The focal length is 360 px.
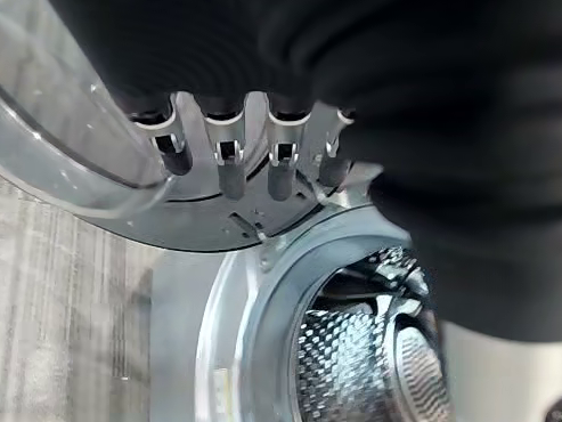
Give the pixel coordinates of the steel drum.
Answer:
(369, 382)

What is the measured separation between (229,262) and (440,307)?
14.82 inches

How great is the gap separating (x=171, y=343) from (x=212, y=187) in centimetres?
28.4

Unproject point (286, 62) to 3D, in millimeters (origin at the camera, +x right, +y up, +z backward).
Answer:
(1, 29, -72)

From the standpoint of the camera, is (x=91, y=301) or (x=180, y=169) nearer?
(x=180, y=169)

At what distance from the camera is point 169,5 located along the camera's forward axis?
6.6cm

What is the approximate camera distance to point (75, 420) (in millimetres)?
469

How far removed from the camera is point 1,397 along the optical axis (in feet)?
1.41

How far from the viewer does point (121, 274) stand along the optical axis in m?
0.59

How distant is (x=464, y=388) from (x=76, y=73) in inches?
12.25

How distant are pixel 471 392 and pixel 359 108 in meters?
0.07

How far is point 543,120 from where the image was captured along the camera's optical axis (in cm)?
5.0

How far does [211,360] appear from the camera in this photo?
41.9 cm

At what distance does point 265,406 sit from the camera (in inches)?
15.23

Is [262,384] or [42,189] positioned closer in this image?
[42,189]

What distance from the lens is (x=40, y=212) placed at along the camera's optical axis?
0.55 metres

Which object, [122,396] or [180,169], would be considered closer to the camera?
[180,169]

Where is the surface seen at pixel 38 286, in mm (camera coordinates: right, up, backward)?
(-359, -113, -505)
